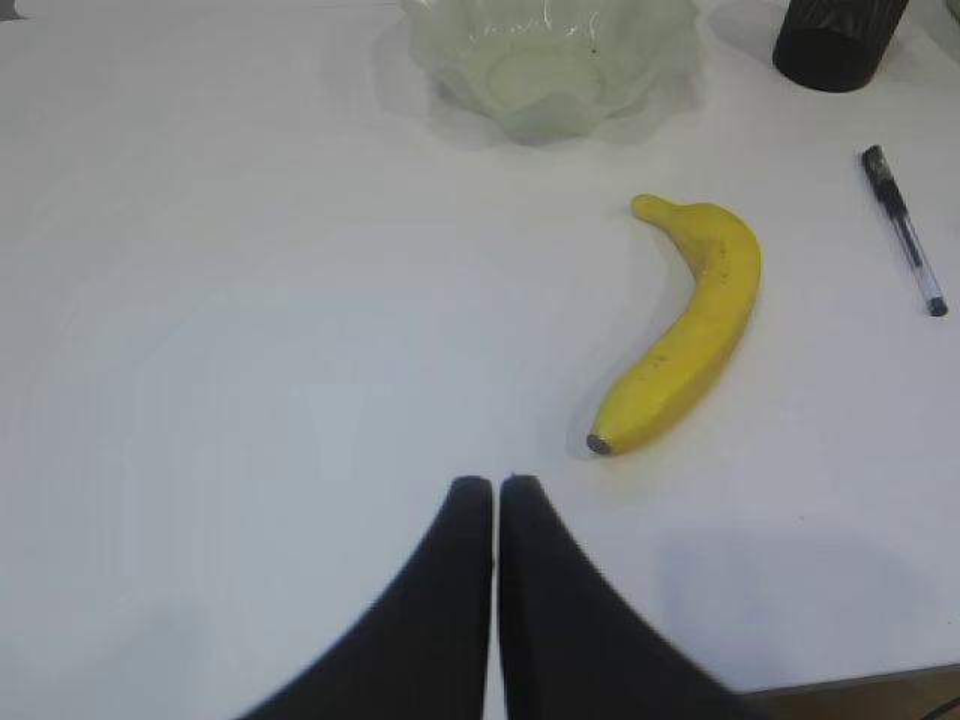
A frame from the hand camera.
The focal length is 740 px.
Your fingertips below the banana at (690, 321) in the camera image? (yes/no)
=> yes
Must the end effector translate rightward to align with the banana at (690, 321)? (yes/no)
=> yes
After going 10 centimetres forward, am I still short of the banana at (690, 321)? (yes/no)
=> yes
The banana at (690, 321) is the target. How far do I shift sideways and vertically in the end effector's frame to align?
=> 10.7 centimetres right, then 6.0 centimetres down
